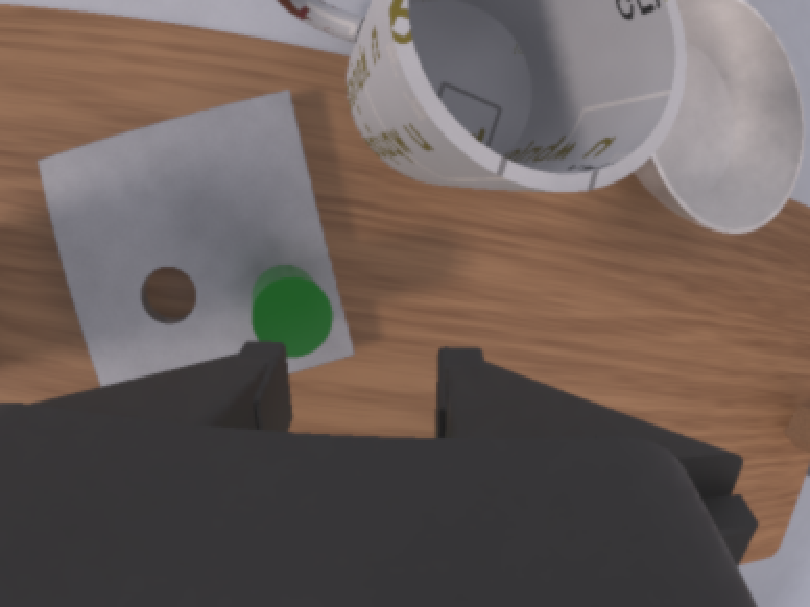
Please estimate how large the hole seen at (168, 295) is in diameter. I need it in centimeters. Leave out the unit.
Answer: 2.1
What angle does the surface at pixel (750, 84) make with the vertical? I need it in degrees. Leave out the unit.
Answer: 25
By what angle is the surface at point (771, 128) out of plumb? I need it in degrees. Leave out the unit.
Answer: 20
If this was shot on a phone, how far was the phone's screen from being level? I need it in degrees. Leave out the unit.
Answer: 18
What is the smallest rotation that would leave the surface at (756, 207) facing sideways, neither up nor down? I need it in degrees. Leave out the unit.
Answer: 14
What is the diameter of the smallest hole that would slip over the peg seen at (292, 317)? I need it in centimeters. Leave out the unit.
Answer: 2.4
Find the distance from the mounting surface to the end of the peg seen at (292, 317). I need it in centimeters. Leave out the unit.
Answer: 3.8
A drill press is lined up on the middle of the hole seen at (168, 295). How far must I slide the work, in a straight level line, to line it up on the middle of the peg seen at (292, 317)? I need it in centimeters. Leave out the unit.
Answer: 4.2
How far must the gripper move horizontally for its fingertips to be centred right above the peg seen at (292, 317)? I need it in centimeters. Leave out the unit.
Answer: 0.7
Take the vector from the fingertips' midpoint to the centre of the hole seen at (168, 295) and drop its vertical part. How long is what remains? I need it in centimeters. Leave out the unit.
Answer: 4.9
